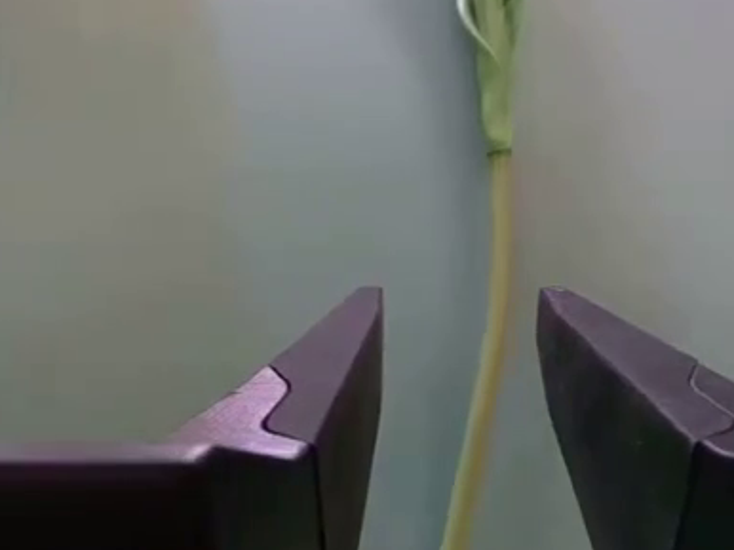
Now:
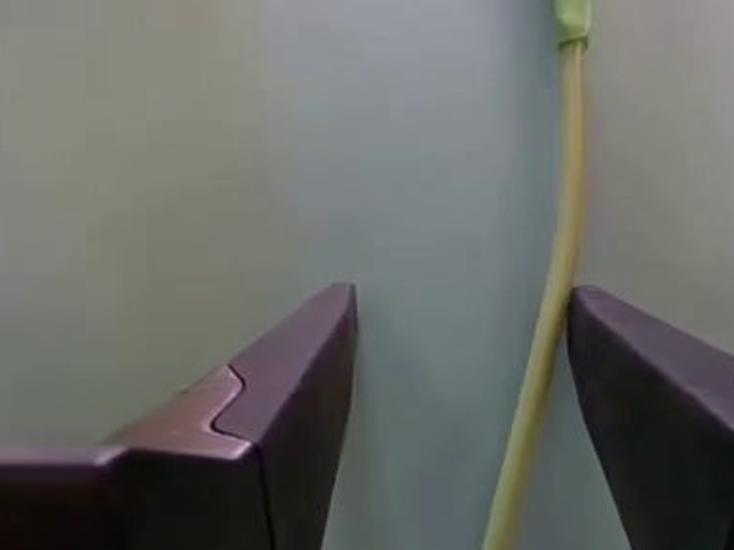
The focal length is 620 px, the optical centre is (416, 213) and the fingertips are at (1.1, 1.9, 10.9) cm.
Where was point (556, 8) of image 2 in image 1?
[483, 125]
